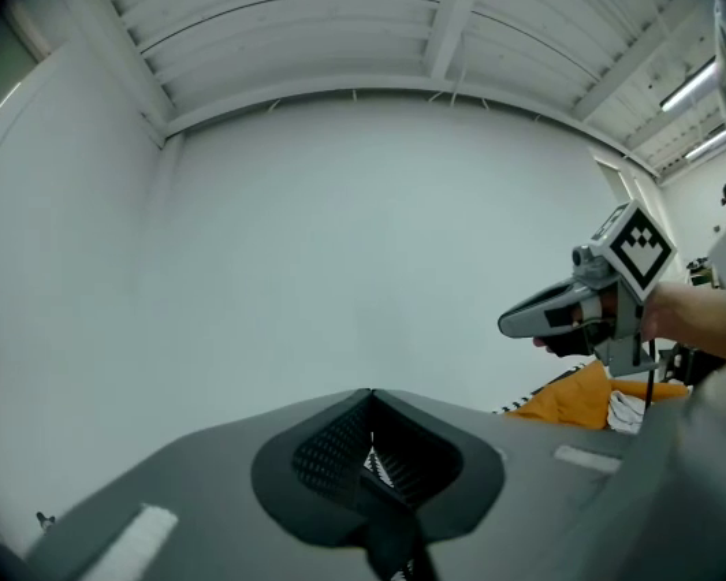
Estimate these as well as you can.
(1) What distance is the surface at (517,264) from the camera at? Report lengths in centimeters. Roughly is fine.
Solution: 97 cm
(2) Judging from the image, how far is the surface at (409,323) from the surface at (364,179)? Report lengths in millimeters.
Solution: 776 mm
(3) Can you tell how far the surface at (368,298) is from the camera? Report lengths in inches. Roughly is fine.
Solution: 36 in
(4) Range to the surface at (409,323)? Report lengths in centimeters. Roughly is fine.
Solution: 89 cm
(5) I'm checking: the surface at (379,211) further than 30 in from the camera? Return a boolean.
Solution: True
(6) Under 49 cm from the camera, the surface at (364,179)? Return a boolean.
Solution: False
